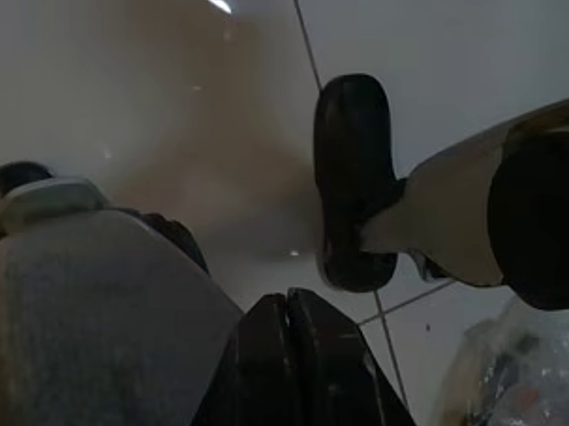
Operator: Pixel (132, 357) — depth?
Robot: 13.9 cm
Operator: Looking at this photo, what's the depth of pixel (173, 156)?
Robot: 62.2 cm
Operator: Straight-line distance, pixel (132, 357) to pixel (361, 42)?
Robot: 56.1 cm
Operator: In this picture, how far from the camera is pixel (278, 372)?
Robot: 8.3 cm
Operator: Checking: how far is pixel (325, 21) from my camera right now?
Robot: 64.7 cm
Operator: Given 49 cm, is pixel (361, 42) nearer the camera than that? (yes/no)
Robot: No
Operator: Give the depth of pixel (292, 6) relative to the camera.
Robot: 63.5 cm
Operator: Depth to pixel (265, 181), please.
Robot: 65.6 cm
